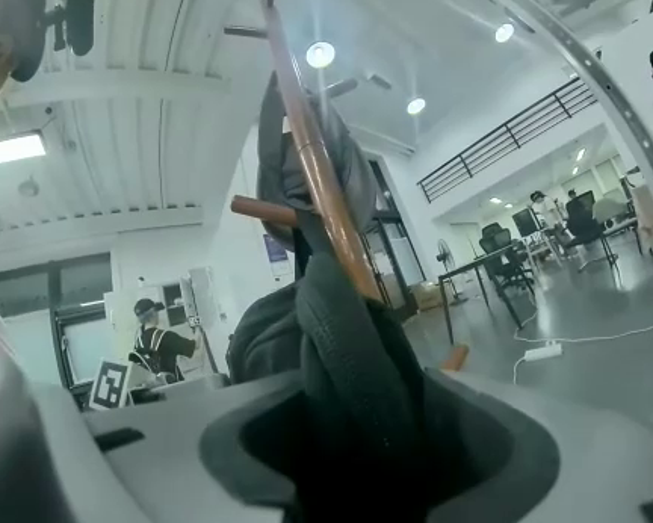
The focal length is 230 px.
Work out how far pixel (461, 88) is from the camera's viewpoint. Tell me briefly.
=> 2.97 m or so.
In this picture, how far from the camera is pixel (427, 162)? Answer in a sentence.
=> It's roughly 4.14 m from the lens.
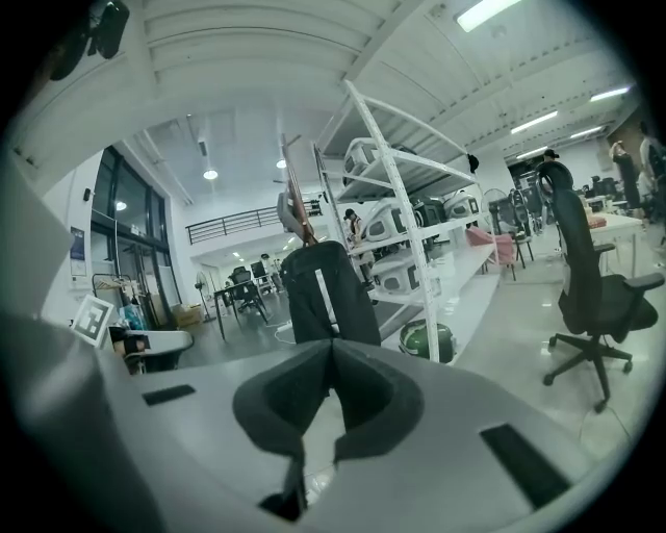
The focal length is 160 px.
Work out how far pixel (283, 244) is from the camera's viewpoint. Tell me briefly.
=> 4.57 m or so.
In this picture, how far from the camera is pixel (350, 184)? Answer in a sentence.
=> It's roughly 0.68 m from the lens.
